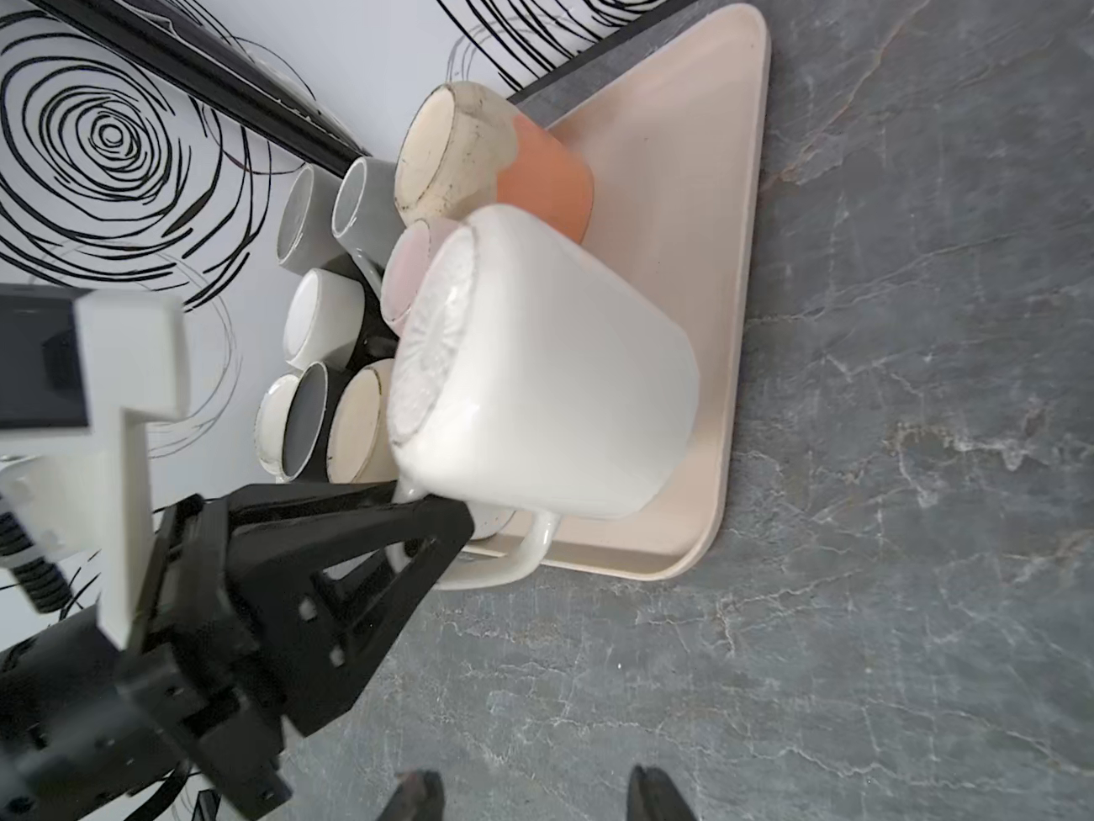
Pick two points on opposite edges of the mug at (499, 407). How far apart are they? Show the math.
Actual span ≈ 9.7 cm
Opposite edges: (405, 335), (634, 512)
Span in the image = √((634 - 405)² + (512 - 335)²) = 289 px
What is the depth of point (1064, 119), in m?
0.18
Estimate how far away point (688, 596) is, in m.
0.25
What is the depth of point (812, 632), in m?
0.20
